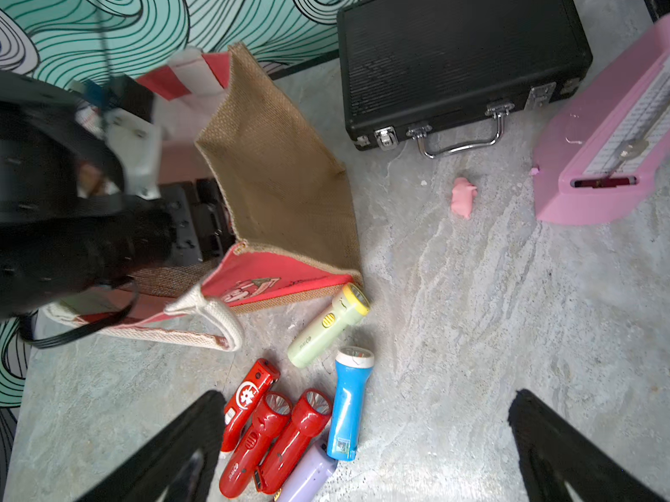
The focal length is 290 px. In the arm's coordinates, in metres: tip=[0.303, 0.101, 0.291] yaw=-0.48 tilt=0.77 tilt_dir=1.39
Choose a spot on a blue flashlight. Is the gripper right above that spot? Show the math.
Blue flashlight: pixel (355, 359)
Spot straight below the gripper: (423, 348)
Gap right in the picture ≈ -0.078 m
Gap up in the picture ≈ -0.011 m
Picture right, in the arm's axes = (cos(yaw), sin(yaw)) = (cos(-0.48), sin(-0.48)) = (0.887, -0.462)
Picture up, in the arm's axes = (-sin(yaw), cos(yaw)) = (0.462, 0.887)
Move = gap right × picture right + gap up × picture up = -0.078 × (0.887, -0.462) + (-0.011) × (0.462, 0.887) = (-0.074, 0.026) m
New position = tip + move = (0.303, 0.101) + (-0.074, 0.026) = (0.229, 0.127) m
Distance to move = √((-0.074)² + 0.026²) = 0.078 m
Lined up (within 0.02 m)? 0.078 ≥ 0.02, so no
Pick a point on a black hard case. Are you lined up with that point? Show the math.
Black hard case: pixel (440, 53)
Spot straight below the gripper: (423, 348)
Gap right in the picture ≈ 0.043 m
Gap up in the picture ≈ 0.350 m
Picture right, in the arm's axes = (cos(yaw), sin(yaw)) = (cos(-0.48), sin(-0.48)) = (0.887, -0.462)
Picture up, in the arm's axes = (-sin(yaw), cos(yaw)) = (0.462, 0.887)
Move = gap right × picture right + gap up × picture up = 0.043 × (0.887, -0.462) + 0.350 × (0.462, 0.887) = (0.200, 0.291) m
New position = tip + move = (0.303, 0.101) + (0.200, 0.291) = (0.503, 0.392) m
Distance to move = √(0.200² + 0.291²) = 0.353 m
Lined up (within 0.02 m)? 0.353 ≥ 0.02, so no
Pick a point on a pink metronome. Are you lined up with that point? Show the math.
Pink metronome: pixel (605, 144)
Spot straight below the gripper: (423, 348)
Gap right in the picture ≈ 0.174 m
Gap up in the picture ≈ 0.171 m
Picture right, in the arm's axes = (cos(yaw), sin(yaw)) = (cos(-0.48), sin(-0.48)) = (0.887, -0.462)
Picture up, in the arm's axes = (-sin(yaw), cos(yaw)) = (0.462, 0.887)
Move = gap right × picture right + gap up × picture up = 0.174 × (0.887, -0.462) + 0.171 × (0.462, 0.887) = (0.233, 0.071) m
New position = tip + move = (0.303, 0.101) + (0.233, 0.071) = (0.536, 0.172) m
Distance to move = √(0.233² + 0.071²) = 0.244 m
Lined up (within 0.02 m)? 0.244 ≥ 0.02, so no
